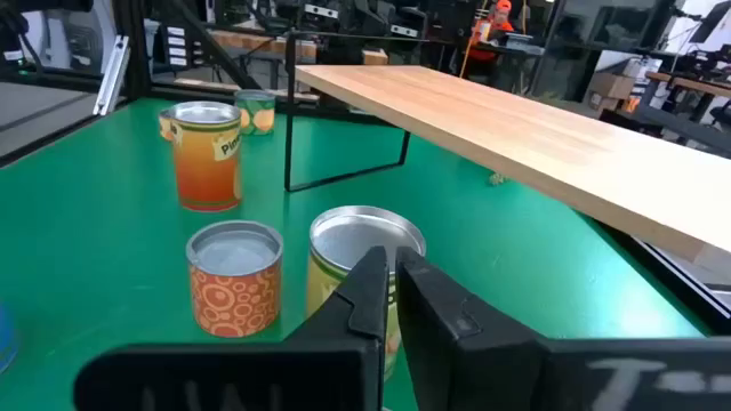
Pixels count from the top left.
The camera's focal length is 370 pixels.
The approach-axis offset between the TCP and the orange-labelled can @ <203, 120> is 0.26 m.
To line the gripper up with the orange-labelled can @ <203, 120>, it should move 0.16 m to the left and 0.01 m up.
